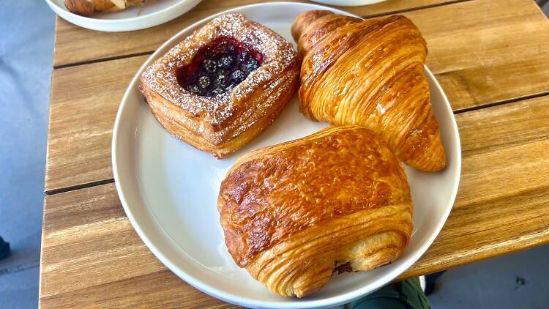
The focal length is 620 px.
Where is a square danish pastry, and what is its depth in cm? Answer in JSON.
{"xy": [222, 84], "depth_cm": 42.4}
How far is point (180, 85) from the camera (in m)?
0.422
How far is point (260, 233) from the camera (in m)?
0.344
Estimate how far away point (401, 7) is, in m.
0.490
